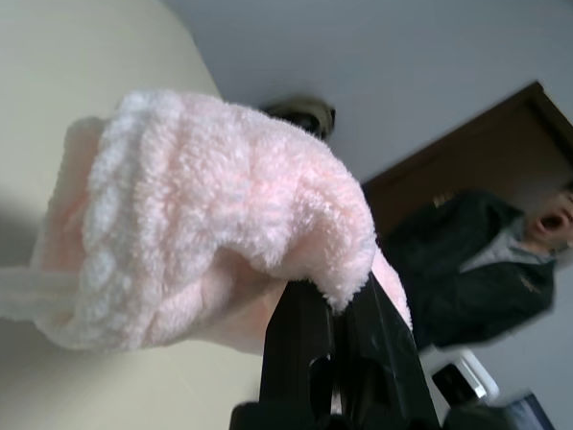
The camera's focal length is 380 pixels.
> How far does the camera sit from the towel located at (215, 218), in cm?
8.2 cm
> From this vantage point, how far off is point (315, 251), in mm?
90 mm
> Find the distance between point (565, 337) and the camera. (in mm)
1269 mm
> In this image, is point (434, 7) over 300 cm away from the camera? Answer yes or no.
no
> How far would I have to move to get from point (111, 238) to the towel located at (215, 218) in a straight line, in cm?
2.2 cm
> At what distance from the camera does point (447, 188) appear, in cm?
137.2 cm
